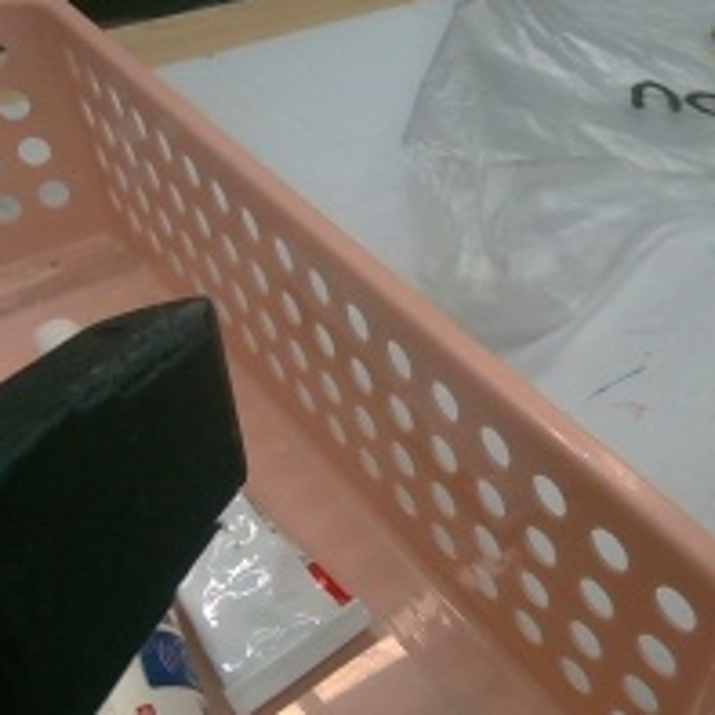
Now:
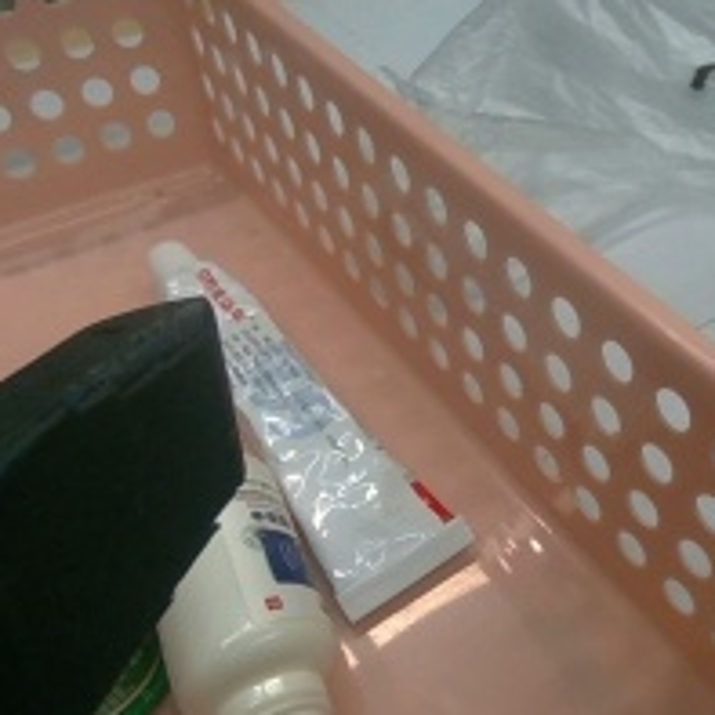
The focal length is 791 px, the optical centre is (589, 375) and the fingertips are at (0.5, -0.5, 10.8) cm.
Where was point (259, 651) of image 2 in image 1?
out of view
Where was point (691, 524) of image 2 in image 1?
[578, 606]
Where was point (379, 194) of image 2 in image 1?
[266, 271]
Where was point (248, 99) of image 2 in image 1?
[139, 171]
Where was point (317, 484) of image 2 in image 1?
[207, 572]
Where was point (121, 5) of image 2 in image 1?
[3, 77]
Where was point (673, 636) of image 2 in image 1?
[574, 714]
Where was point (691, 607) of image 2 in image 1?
[587, 687]
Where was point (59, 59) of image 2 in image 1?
out of view
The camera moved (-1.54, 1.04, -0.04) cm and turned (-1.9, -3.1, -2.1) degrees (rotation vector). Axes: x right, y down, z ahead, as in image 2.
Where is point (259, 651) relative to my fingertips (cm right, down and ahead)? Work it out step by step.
Match in image 1: out of view, so can't triangulate
Depth ≈ 15.0 cm
Right of the camera = (x - centre x) × depth / focal length = (259 - 589) × 15.0 / 791 = -6.3 cm
Down from the camera = (y - centre y) × depth / focal length = (651 - 375) × 15.0 / 791 = 5.2 cm
From the fingertips = (right, down, depth) - fingertips = (-6.3, 5.2, 15.0) - (0.5, -0.5, 10.8) = (-6.8, 5.7, 4.2) cm
Between the fingers? no
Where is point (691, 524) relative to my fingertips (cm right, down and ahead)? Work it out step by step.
Match in image 1: (578, 606)
Lens distortion: small
Corrected for the turn = (578, 606) rotated by (1.9, 3.1, 2.1) degrees = (613, 578)
Shift in x = 613 - 691 = -78 px
Pixels from centre = 613 - 589 = 24 px
Depth = (focal length × move right - pixels from centre × move ahead) / shift = (791 × (-1.54) - 24 × (-0.04)) / (-78) = (-1218.14 - (-0.96)) / (-78) = -1217.18 / (-78) = 15.6 cm
Right of the camera = (x - centre x) × depth / focal length = (691 - 589) × 15.6 / 791 = 2.0 cm
Down from the camera = (y - centre y) × depth / focal length = (524 - 375) × 15.6 / 791 = 2.9 cm
From the fingertips = (right, down, depth) - fingertips = (2.0, 2.9, 15.6) - (0.5, -0.5, 10.8) = (1.5, 3.4, 4.8) cm
Between the fingers? no
